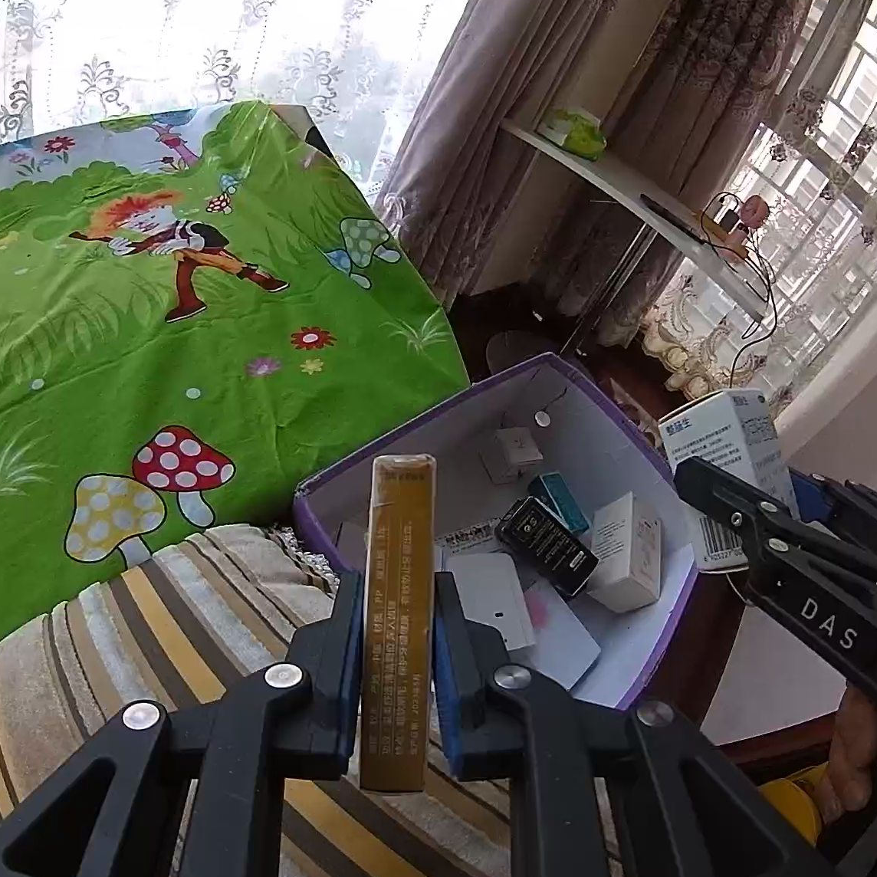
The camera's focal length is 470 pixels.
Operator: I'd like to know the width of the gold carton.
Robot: 1.5 centimeters
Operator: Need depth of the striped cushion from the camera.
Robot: 13.8 centimeters
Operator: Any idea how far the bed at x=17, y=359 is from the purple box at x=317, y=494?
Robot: 25.6 centimeters
